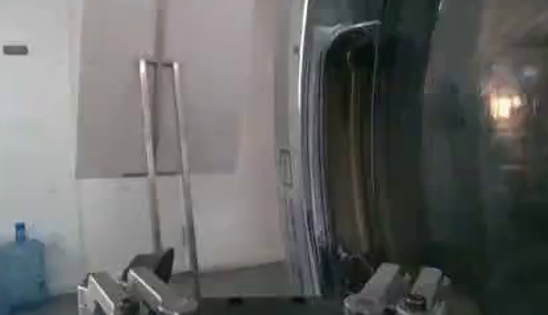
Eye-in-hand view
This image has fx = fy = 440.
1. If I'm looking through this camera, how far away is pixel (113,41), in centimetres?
133.2
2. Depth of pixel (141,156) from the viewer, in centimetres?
147.9
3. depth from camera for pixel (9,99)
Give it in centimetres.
330.6
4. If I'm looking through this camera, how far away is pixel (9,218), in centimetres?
321.9
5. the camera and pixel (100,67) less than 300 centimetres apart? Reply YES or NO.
YES
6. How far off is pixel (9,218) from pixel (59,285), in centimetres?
65.6
